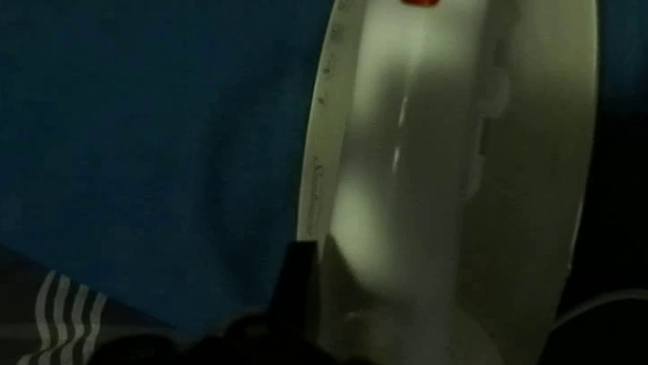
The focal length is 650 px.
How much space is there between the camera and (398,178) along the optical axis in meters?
0.15

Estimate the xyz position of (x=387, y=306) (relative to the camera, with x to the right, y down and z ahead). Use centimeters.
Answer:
(1.5, 2.8, 14.8)

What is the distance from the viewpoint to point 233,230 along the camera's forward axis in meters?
0.30

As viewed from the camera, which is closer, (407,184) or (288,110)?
(407,184)

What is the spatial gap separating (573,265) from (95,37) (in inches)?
9.28

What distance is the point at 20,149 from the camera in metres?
0.33

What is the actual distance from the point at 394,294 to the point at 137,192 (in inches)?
7.68

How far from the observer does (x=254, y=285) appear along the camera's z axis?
0.988 ft

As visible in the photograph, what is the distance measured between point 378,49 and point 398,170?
28mm

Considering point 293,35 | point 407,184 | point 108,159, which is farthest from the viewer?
point 108,159

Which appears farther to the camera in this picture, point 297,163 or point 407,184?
point 297,163

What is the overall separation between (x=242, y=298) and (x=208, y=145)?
0.234 feet

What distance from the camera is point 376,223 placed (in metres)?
0.15

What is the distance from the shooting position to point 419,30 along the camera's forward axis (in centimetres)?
14.6

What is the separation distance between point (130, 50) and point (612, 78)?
0.21 m

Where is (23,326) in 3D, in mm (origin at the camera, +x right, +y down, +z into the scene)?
(-152, 73, 348)

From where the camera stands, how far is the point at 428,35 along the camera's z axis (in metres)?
0.15

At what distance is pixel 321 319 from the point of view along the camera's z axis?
15.2 cm

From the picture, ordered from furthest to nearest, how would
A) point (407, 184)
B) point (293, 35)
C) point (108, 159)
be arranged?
point (108, 159) > point (293, 35) > point (407, 184)

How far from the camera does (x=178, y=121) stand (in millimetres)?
302

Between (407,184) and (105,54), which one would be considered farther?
(105,54)

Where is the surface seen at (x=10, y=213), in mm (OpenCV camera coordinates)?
(-154, 15, 337)

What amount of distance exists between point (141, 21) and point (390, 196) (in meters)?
0.20
